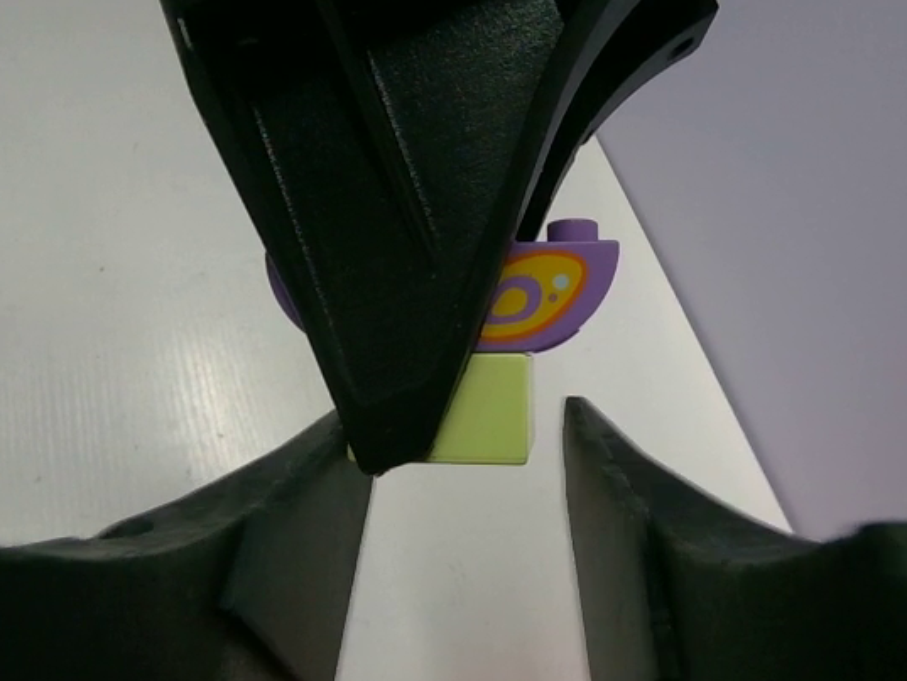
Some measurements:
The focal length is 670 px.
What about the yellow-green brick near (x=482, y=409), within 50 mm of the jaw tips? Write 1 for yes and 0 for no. 1
